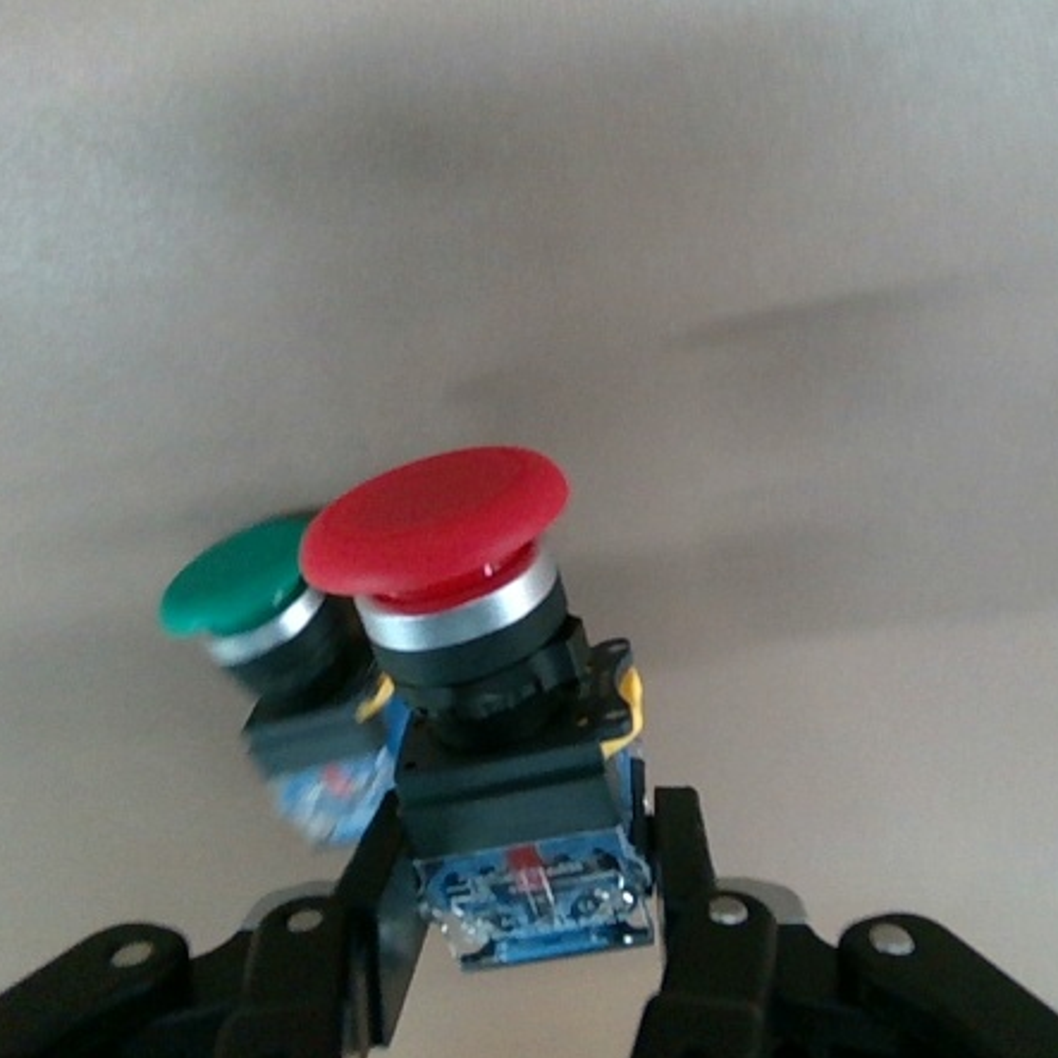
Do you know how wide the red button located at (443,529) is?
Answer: 4.1 cm
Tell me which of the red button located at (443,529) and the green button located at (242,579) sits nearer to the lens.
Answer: the red button
